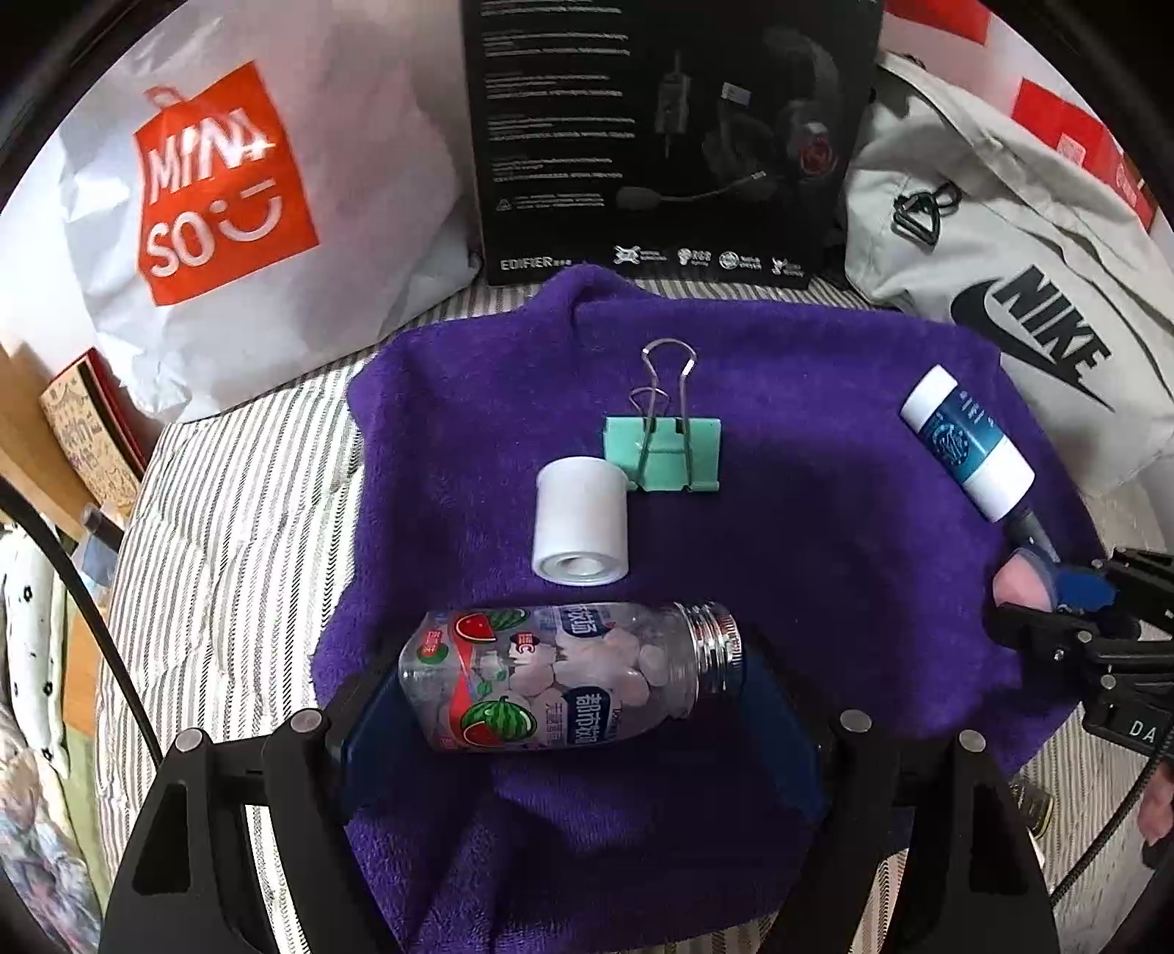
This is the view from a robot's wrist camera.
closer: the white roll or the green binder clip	the white roll
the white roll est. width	0.026 m
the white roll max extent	0.040 m
